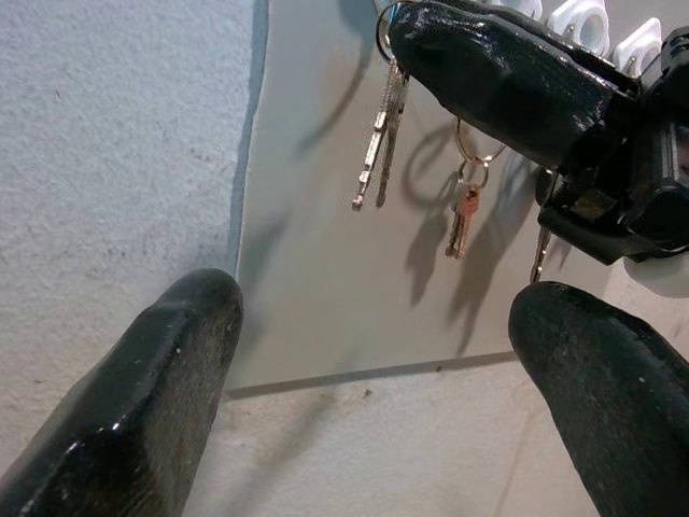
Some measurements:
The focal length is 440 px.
distance camera to the surface at (x=643, y=222): 0.112 m
depth reading for the surface at (x=636, y=277): 0.140 m
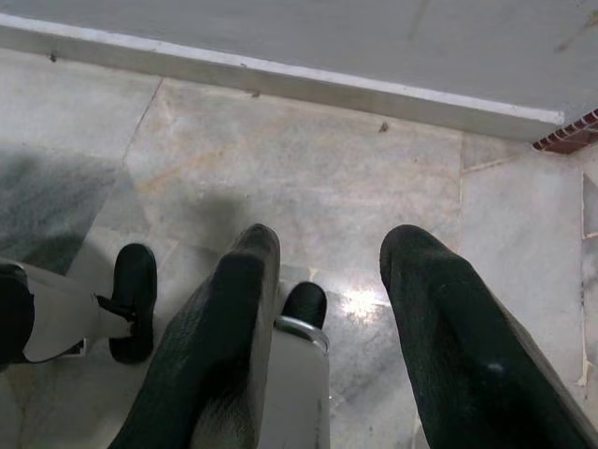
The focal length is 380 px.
distance camera to the marble floor at (x=308, y=159): 0.669 m
depth reading for the surface at (x=4, y=208): 0.667 m
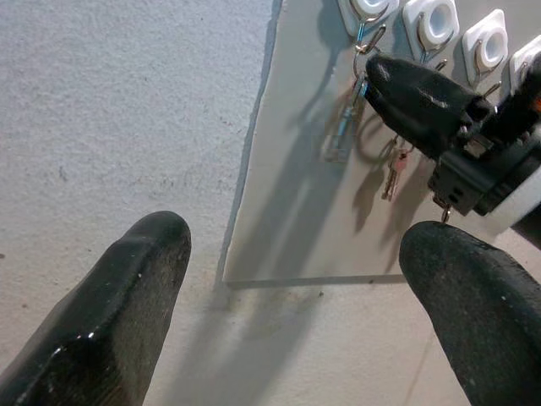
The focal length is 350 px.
distance camera to the surface at (x=328, y=370): 0.337 m
depth reading for the keys at (x=337, y=135): 0.241 m
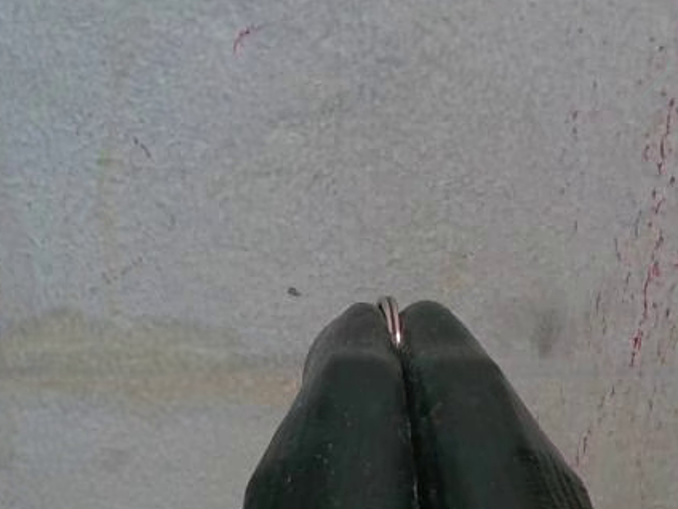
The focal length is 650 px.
distance camera to the surface at (x=317, y=239): 0.188 m
depth reading for the surface at (x=470, y=40): 0.167 m
